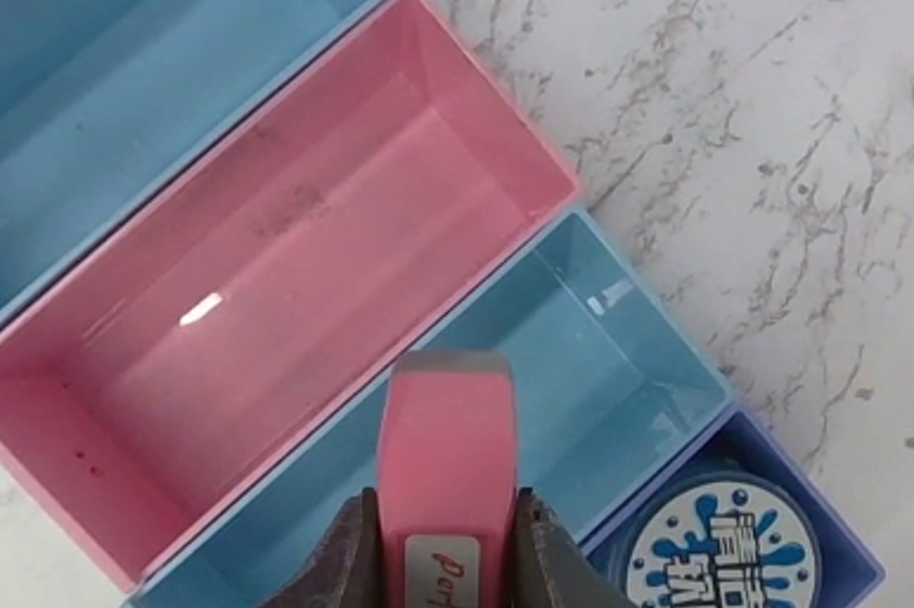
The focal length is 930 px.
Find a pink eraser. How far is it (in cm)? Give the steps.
Location: (448, 469)
Edges: (382, 529), (510, 529)
Size in the image = 510 - 382 = 128 px
True size ≈ 1.7 cm
Depth = focal length * true size / size in the image = 930 * 1.7 / 128 = 12.4 cm
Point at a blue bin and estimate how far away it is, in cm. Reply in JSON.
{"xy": [5, 131], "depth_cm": 30.3}
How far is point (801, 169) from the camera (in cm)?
34.0
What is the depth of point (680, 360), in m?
0.279
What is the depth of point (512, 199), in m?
0.321
